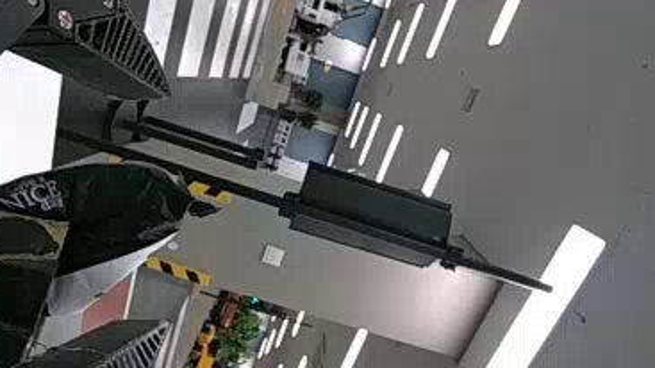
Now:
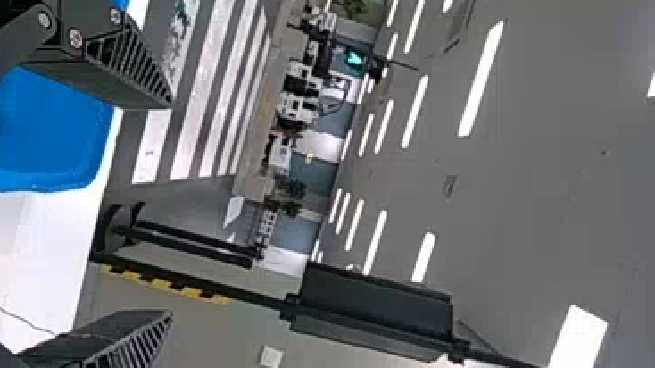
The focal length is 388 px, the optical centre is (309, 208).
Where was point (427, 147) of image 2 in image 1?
[454, 57]
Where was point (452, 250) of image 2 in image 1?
[464, 168]
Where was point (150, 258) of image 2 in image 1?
[158, 152]
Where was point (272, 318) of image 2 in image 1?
[273, 216]
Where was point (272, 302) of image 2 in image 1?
[270, 199]
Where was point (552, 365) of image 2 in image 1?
[543, 278]
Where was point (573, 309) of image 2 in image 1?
[575, 228]
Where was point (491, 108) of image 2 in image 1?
[529, 12]
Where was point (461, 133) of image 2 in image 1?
[492, 41]
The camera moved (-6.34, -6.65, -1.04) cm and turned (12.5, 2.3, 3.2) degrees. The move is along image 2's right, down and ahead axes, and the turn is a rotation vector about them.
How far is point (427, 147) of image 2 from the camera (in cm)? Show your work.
Same point in image 1: (454, 57)
Lens distortion: small
Without the rotation = (454, 57) rotated by (-12.5, -2.3, -3.2) degrees = (423, 143)
Shift in x = 423 - 427 = -4 px, too small to triangulate
Estimated depth ≈ 534.6 cm
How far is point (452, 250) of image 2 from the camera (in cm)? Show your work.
Same point in image 1: (464, 168)
Lens distortion: small
Without the rotation = (464, 168) rotated by (-12.5, -2.3, -3.2) degrees = (446, 245)
Shift in x = 446 - 452 = -6 px, too small to triangulate
Estimated depth ≈ 376.3 cm
